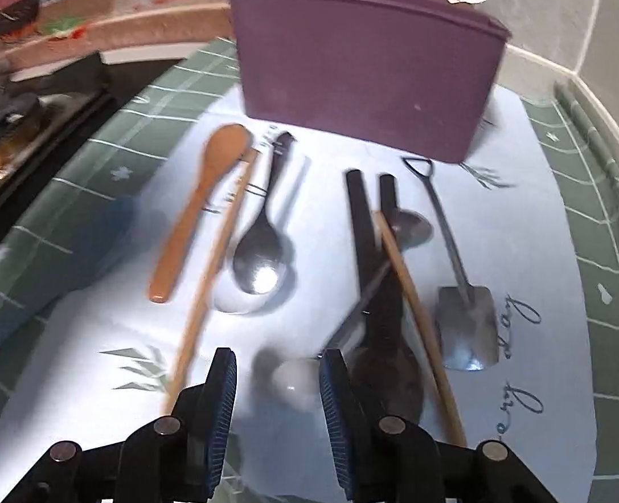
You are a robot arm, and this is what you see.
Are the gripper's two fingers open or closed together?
The gripper's fingers are open, with a gap between them.
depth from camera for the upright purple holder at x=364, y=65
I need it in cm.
Approx. 20.2 centimetres
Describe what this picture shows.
A black gripper is over several metal and wooden utensils, including spoons and a small shovel-shaped one, laid out on a white mat in front of a purple container.
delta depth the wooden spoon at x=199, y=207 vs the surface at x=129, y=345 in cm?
Approx. 5.5 centimetres
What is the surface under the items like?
A white printed mat on a green tiled counter
